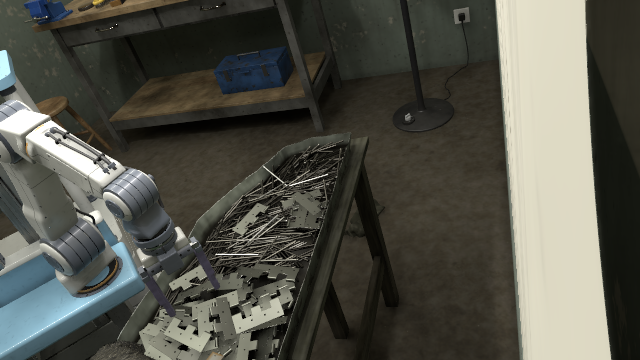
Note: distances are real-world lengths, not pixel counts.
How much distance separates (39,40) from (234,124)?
1.490 m

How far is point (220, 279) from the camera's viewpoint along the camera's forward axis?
1.162m

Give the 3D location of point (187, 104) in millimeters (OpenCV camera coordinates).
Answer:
(-792, -451, 3104)

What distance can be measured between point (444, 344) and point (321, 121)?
1545 mm

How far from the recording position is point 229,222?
4.382 feet

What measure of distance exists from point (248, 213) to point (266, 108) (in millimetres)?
1674

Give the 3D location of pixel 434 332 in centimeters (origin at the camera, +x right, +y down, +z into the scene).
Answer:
(37.6, 50.0, 170.3)

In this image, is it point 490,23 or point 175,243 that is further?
point 490,23

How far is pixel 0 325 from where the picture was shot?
1163 mm

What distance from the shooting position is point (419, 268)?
1.938 metres

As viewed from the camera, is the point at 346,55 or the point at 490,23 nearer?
the point at 490,23

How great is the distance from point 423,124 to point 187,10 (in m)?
1.335

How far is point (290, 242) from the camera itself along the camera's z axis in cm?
123.2

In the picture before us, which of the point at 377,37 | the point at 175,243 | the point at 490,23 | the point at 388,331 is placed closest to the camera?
the point at 175,243

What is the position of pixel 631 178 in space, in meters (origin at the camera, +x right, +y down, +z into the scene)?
(0.272, -0.001, 0.454)

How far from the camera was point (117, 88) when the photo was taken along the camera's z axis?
3855 millimetres

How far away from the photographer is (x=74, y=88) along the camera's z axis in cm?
376.3

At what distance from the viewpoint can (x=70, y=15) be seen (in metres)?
2.810

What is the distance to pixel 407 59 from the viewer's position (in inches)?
125.50

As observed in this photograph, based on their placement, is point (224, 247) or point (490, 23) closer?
point (224, 247)

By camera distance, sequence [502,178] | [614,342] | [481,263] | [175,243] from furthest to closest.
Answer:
1. [502,178]
2. [481,263]
3. [175,243]
4. [614,342]

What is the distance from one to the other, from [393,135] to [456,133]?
0.322 meters

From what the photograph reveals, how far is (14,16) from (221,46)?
1324 mm
